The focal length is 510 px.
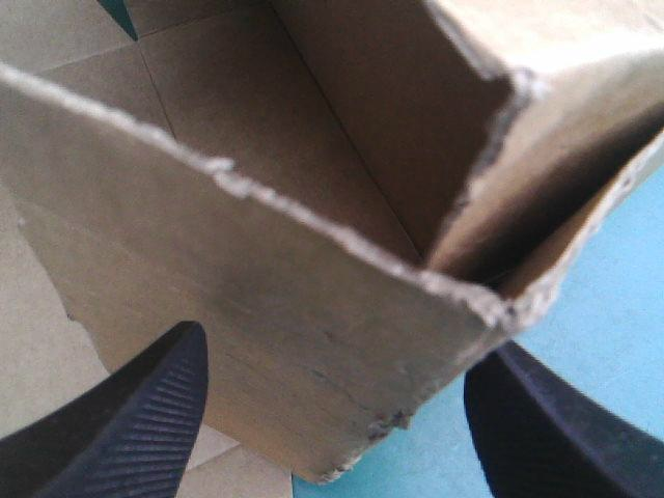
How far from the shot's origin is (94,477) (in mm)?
68

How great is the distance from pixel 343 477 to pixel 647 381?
152 millimetres

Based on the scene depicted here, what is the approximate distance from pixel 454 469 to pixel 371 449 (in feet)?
0.123

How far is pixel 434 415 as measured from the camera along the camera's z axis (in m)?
0.241

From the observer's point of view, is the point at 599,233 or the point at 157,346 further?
the point at 599,233

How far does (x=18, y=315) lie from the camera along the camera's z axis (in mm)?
265

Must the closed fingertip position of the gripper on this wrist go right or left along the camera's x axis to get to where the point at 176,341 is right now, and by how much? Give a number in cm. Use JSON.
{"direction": "left", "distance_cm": 3.3}

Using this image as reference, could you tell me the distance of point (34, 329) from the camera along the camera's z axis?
0.858ft

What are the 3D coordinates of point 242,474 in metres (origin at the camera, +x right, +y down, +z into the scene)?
(-0.038, 0.106, 0.220)

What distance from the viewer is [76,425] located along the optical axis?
76mm

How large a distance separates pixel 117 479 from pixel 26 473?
0.053ft

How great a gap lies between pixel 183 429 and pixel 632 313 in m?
0.242

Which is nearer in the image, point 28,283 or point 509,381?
point 509,381

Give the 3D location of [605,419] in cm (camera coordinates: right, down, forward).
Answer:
(4.3, 3.1, 8.1)

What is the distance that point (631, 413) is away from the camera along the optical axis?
0.242 meters

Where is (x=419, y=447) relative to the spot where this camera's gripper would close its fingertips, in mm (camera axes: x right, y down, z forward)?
(39, 69, 112)

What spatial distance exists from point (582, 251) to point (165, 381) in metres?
0.250

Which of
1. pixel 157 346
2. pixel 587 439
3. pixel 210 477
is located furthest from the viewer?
pixel 210 477

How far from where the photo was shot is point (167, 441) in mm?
97

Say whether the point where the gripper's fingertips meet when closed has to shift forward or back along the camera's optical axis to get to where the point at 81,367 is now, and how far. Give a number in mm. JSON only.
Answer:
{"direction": "forward", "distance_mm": 130}

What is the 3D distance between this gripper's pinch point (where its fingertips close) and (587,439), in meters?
0.059

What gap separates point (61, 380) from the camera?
0.250 meters

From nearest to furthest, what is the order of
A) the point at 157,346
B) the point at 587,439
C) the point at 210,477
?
the point at 587,439 < the point at 157,346 < the point at 210,477

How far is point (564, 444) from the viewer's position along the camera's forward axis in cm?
7.5

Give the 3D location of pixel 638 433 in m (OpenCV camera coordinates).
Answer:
(0.046, 0.031, 0.078)

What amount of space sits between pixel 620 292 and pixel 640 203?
5.8 cm
